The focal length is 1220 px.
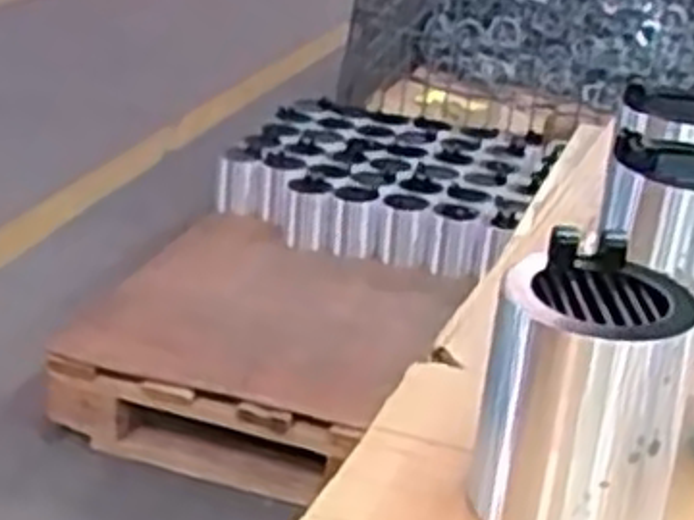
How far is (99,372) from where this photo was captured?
191.3 centimetres

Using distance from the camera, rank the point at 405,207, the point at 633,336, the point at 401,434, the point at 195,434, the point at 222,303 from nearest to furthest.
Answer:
the point at 633,336 < the point at 401,434 < the point at 195,434 < the point at 222,303 < the point at 405,207

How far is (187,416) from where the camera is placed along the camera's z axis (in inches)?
72.78

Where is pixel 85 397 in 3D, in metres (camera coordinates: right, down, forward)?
(-0.407, 0.215, 1.927)

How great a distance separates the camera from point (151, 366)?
6.215 ft

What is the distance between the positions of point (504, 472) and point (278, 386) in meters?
1.31

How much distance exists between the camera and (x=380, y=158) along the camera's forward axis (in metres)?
2.59

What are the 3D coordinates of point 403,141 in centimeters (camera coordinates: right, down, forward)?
(12.8, -26.7, 274.8)

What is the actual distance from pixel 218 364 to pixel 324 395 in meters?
0.20

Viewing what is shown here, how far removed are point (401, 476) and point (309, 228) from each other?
183.0cm

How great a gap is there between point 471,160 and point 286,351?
2.670 ft

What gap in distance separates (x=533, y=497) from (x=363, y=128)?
225.2 cm

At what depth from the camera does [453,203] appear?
7.691 ft

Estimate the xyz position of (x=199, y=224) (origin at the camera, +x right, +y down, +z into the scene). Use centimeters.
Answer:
(-29.5, -7.2, 246.5)

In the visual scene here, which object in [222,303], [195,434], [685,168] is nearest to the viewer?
[685,168]

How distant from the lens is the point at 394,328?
1998mm

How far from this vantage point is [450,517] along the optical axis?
0.56 metres

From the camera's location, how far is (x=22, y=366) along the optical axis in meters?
1.98

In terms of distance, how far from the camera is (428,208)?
2337mm

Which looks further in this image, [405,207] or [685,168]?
[405,207]

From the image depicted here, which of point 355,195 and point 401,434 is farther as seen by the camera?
point 355,195

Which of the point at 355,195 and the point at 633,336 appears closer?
the point at 633,336

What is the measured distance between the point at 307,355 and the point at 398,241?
20.00 inches
